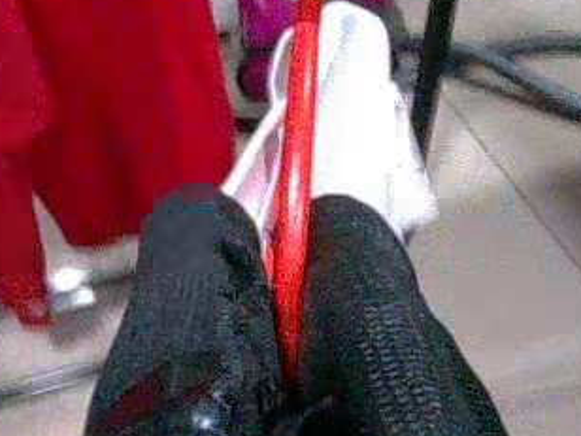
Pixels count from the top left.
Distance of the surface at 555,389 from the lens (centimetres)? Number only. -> 90.1
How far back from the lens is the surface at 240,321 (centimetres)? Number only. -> 6.5
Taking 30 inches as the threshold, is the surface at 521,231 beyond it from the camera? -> yes
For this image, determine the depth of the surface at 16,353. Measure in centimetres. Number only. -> 92.1
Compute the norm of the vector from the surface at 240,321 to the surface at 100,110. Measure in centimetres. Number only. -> 63.8
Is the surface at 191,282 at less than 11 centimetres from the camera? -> yes
